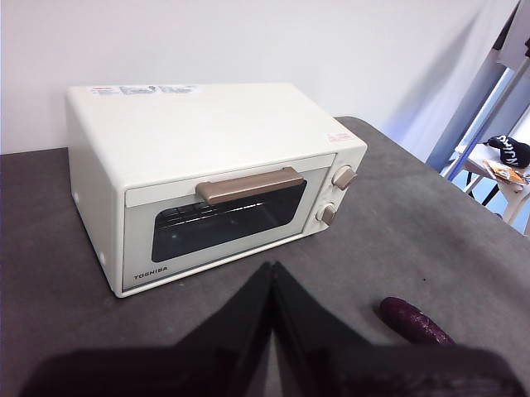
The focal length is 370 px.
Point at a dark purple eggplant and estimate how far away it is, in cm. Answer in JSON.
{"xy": [403, 318], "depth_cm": 54.1}
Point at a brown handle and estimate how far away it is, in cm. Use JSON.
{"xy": [225, 190], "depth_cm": 40.6}
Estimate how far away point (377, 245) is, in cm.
70.7
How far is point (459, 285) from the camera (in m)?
0.68
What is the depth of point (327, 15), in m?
0.86
